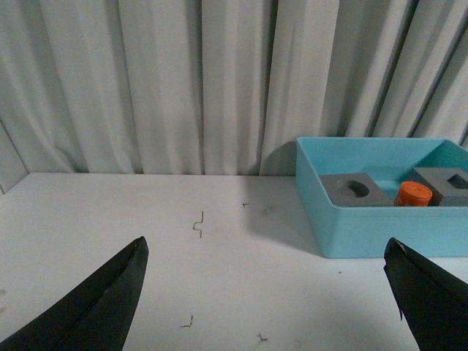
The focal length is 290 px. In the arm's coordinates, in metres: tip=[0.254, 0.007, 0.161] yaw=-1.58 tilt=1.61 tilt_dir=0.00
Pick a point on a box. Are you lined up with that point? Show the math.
Box: at (348, 232)
Going straight down, the gripper lands: below the picture
Error right in the picture ≈ 0.159 m
Error up in the picture ≈ 0.246 m
Picture right, in the arm's axes = (cos(yaw), sin(yaw)) = (cos(-1.58), sin(-1.58)) = (-0.009, -1.000)
Picture up, in the arm's axes = (-sin(yaw), cos(yaw)) = (1.000, -0.009)
Move = error right × picture right + error up × picture up = 0.159 × (-0.009, -1.000) + 0.246 × (1.000, -0.009) = (0.245, -0.161) m
Target = tip + move = (0.254, 0.007) + (0.245, -0.161) = (0.499, -0.154) m
Length of the move = √(0.245² + (-0.161)²) = 0.293 m
Lined up (within 0.02 m)? 0.293 ≥ 0.02, so no
